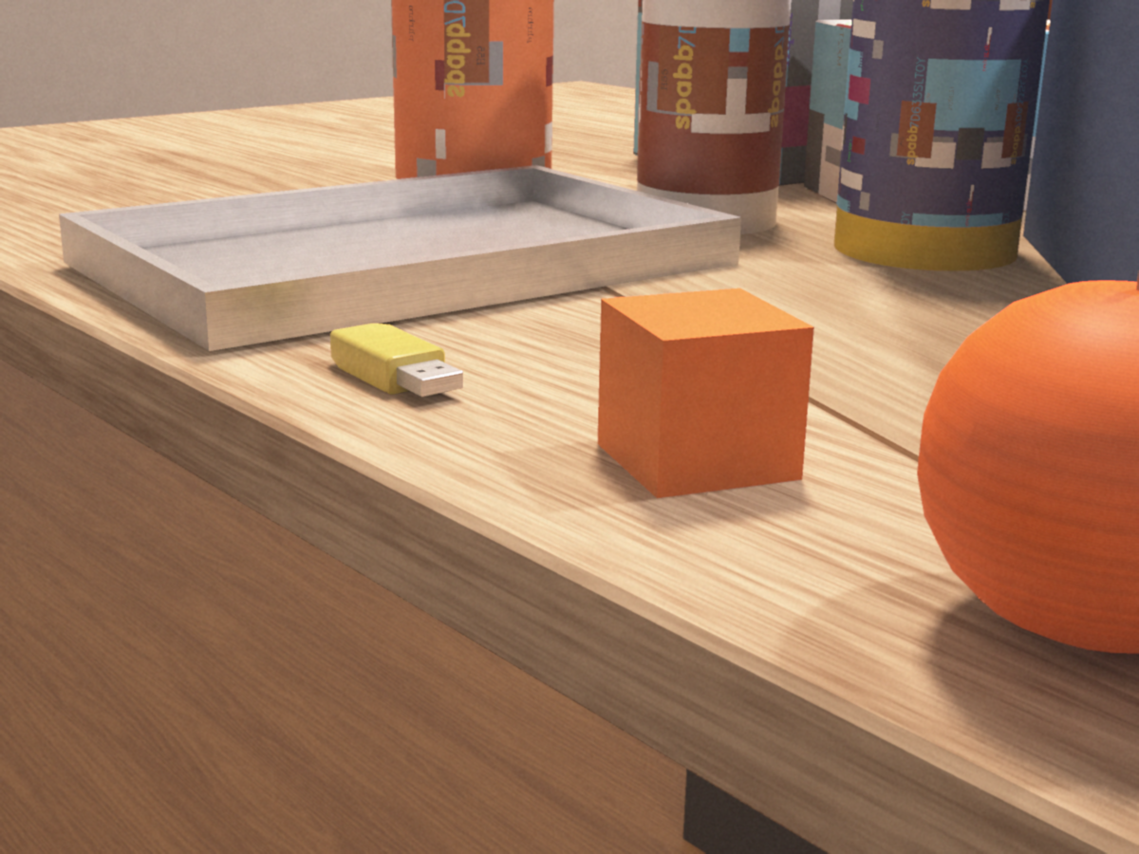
Judging from the image, how far is the block at (x=703, y=390) from the USB stick at (x=393, y=360), in millimetres? Format: JSON
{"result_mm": 94}
What is the true 3D distance from the tray at (x=384, y=235) to pixel (x=121, y=215), in millimetres? Format: JSON
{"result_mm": 89}
I need to know if the USB stick at (x=393, y=360) is closer than 170 mm to the camera. Format: JSON
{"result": false}
What's the depth to the tray at (x=384, y=235), in millimetres? Format: JSON
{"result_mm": 507}
Which of the two, the block at (x=703, y=390) or pixel (x=121, y=215), is further from the camera? Format: JSON
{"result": "pixel (x=121, y=215)"}
Camera-to-pixel (x=165, y=518) range, in millimetres? Format: JSON
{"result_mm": 2065}
the camera and pixel (x=212, y=727) more than 3000 mm apart? Format: JSON
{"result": false}
the depth at pixel (x=179, y=655), in millimetres? Format: JSON
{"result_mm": 1690}
